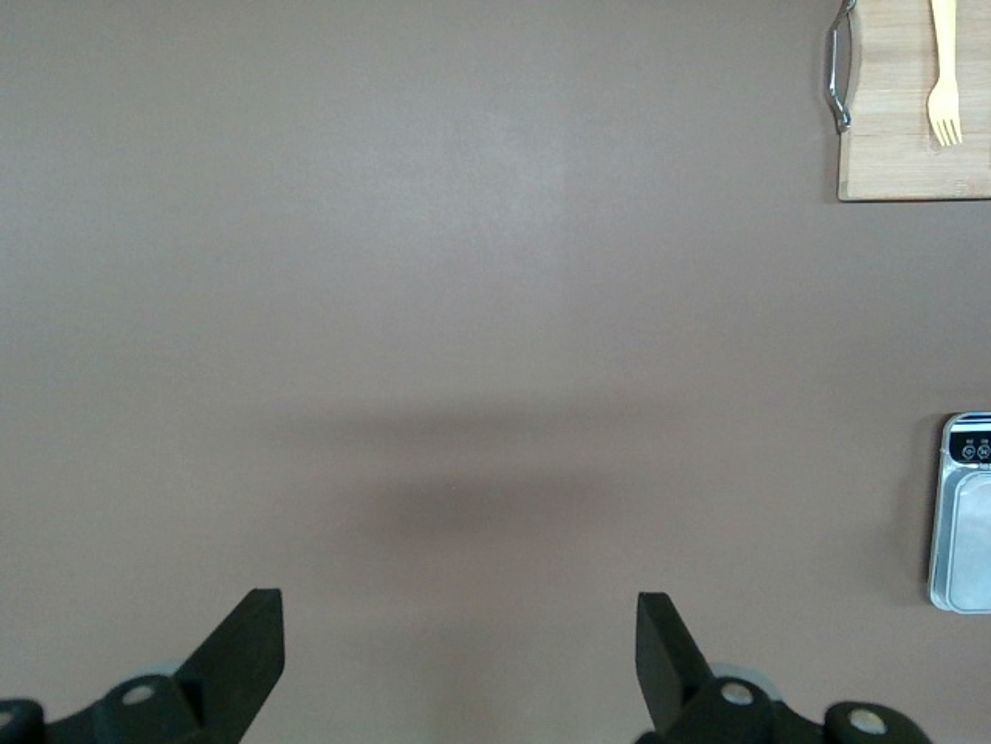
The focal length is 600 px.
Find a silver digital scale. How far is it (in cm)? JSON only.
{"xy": [962, 526], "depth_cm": 57.1}
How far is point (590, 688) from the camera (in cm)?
62.6
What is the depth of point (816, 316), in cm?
56.7
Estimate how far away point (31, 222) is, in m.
0.538
